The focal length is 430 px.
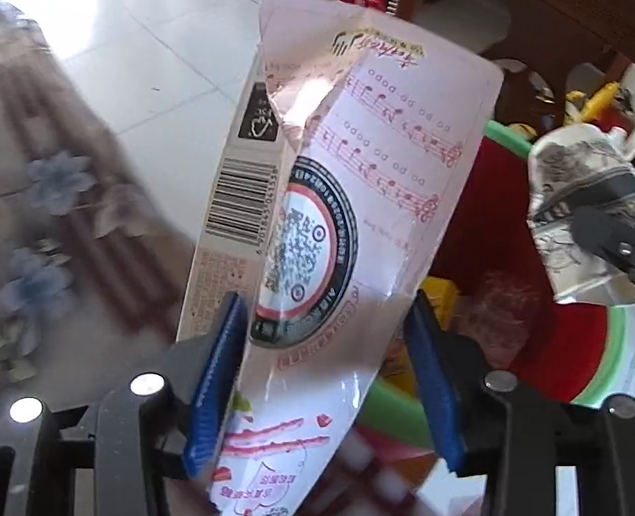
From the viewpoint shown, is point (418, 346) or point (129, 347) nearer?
point (418, 346)

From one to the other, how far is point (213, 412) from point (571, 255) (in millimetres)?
164

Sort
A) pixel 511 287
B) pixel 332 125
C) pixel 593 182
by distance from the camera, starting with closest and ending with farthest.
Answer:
pixel 332 125, pixel 593 182, pixel 511 287

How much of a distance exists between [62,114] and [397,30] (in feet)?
1.074

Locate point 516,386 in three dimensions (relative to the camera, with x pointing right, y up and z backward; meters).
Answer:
(0.038, -0.027, -0.075)

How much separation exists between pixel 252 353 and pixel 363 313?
2.9 cm

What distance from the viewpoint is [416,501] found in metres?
0.203

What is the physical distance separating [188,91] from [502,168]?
1380 mm

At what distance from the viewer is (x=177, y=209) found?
115.8 centimetres

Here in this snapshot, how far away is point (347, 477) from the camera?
206 mm

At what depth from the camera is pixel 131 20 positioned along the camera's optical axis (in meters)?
1.654

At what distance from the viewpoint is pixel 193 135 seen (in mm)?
1316

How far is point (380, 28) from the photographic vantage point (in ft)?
0.313

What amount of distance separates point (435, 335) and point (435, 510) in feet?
0.542

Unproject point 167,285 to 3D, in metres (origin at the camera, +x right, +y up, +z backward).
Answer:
(-0.091, -0.018, -0.250)

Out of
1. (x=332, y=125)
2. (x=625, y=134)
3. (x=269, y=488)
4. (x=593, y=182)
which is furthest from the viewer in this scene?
(x=625, y=134)

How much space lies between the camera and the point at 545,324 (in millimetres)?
308

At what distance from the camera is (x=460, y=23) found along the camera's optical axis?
2113 mm

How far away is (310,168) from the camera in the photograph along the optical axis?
0.307 feet

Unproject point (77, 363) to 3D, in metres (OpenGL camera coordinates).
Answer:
(-0.137, -0.065, -0.214)

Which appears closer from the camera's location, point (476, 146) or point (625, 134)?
point (476, 146)

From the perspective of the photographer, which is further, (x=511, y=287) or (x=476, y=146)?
(x=511, y=287)

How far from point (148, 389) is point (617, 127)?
1.786 metres
